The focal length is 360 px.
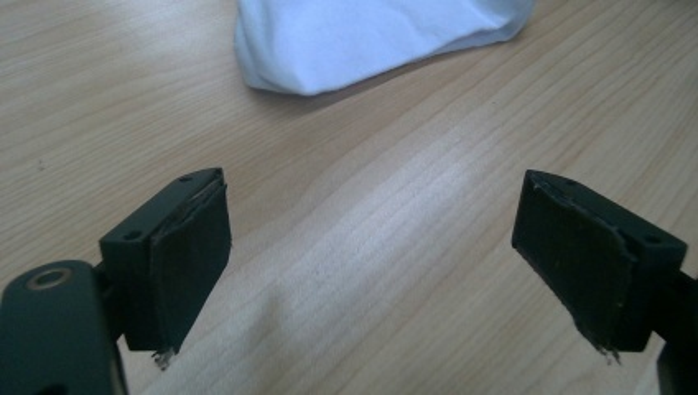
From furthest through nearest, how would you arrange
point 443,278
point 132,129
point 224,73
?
point 224,73, point 132,129, point 443,278

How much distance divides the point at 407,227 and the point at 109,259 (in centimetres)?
11.2

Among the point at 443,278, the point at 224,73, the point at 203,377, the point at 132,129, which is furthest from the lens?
the point at 224,73

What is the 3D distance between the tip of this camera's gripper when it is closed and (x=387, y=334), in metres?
0.05

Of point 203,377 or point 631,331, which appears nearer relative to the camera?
point 631,331

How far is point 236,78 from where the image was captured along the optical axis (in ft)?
0.62

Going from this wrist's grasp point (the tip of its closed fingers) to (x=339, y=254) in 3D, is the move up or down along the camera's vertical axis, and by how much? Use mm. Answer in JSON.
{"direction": "down", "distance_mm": 21}

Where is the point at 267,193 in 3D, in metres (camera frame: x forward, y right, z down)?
(0.158, -0.036, -0.002)

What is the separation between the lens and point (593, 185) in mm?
169

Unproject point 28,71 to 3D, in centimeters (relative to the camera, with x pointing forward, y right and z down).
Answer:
(18.5, -16.7, -6.6)

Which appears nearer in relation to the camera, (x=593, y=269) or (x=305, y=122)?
(x=593, y=269)

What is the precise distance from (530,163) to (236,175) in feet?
0.46

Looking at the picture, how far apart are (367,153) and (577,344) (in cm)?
11.5

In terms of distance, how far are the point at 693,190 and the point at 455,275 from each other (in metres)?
0.13

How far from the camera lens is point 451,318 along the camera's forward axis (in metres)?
0.14

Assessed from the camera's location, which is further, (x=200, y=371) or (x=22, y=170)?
(x=22, y=170)

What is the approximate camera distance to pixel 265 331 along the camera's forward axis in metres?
0.13

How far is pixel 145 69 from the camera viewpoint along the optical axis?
0.623 feet

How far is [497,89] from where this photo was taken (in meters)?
0.20

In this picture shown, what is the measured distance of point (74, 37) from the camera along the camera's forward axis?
19.9 centimetres

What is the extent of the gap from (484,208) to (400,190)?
0.04 m

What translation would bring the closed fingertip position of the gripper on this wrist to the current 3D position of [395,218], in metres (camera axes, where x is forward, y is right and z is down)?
(0.044, 0.010, 0.007)

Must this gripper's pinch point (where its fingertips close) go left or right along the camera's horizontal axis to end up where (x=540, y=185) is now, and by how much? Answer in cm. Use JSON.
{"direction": "right", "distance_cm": 3.8}

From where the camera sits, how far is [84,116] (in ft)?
0.57

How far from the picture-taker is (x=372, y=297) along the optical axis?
0.456 ft

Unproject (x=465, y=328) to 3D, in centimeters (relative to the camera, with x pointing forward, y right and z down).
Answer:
(13.5, 4.4, 5.0)

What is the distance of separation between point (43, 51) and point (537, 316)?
0.905 feet
